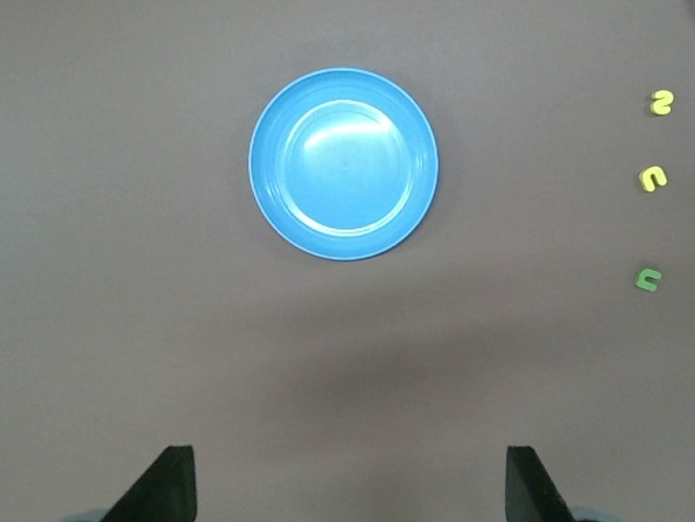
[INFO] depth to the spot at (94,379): 64 cm
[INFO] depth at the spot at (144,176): 59 cm
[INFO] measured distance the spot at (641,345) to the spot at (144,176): 59 cm
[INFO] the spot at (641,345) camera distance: 59 cm
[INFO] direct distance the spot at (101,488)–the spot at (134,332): 20 cm
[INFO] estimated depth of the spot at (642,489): 62 cm
